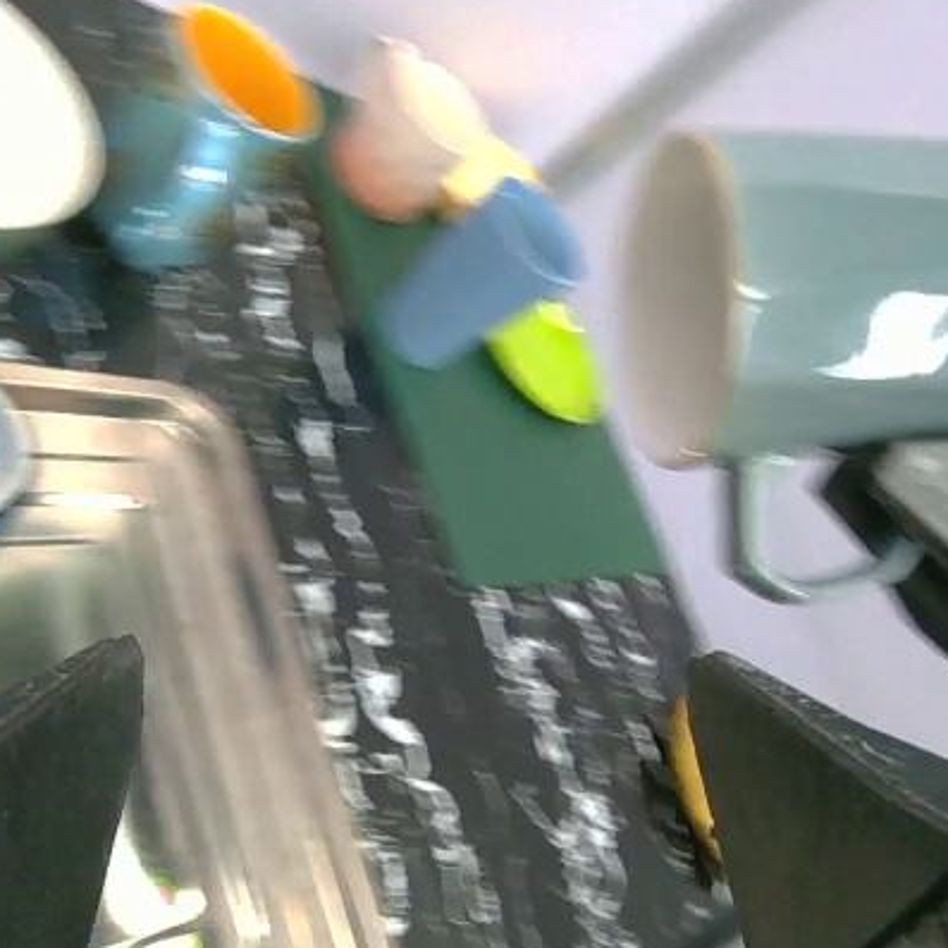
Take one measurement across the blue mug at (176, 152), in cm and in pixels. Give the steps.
Real size ≈ 13.7 cm
Endpoints: (105, 233), (273, 44)
Apparent size = √((273 − 105)² + (233 − 44)²) = 253 px
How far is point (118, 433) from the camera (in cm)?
46.2
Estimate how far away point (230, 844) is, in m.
0.410
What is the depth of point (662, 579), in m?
0.805
